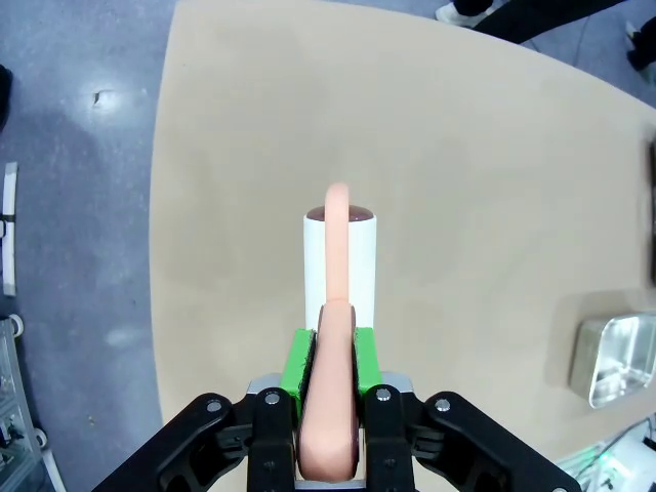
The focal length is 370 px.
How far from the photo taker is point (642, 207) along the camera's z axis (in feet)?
1.469

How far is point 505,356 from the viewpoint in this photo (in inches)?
16.03

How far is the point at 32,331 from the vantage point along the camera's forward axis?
1006 millimetres

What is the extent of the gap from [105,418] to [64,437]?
0.242 metres

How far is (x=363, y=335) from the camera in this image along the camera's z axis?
0.154 metres

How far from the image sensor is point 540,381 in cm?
42.0

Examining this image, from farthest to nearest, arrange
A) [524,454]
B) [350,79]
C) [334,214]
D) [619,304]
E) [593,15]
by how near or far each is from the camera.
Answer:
1. [593,15]
2. [619,304]
3. [350,79]
4. [334,214]
5. [524,454]

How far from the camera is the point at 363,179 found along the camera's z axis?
36.7cm

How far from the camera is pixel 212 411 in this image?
0.108 metres

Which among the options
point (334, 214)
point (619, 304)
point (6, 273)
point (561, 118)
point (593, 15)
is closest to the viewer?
point (334, 214)

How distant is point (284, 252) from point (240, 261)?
43 mm

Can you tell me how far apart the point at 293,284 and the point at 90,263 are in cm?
100.0

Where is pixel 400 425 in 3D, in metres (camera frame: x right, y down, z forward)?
(0.022, 0.051, 0.100)

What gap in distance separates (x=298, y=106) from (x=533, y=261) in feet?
1.070

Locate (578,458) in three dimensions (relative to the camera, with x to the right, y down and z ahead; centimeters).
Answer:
(60.0, 49.4, 64.3)

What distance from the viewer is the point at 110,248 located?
1.050 metres

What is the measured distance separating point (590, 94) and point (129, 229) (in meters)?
1.209

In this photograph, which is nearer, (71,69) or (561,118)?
(561,118)

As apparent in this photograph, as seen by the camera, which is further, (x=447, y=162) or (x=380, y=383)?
(x=447, y=162)

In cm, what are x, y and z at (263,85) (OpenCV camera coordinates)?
(-6.3, -16.7, 34.5)

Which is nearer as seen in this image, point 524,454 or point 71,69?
point 524,454

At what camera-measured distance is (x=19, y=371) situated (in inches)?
39.23

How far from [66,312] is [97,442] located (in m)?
0.501
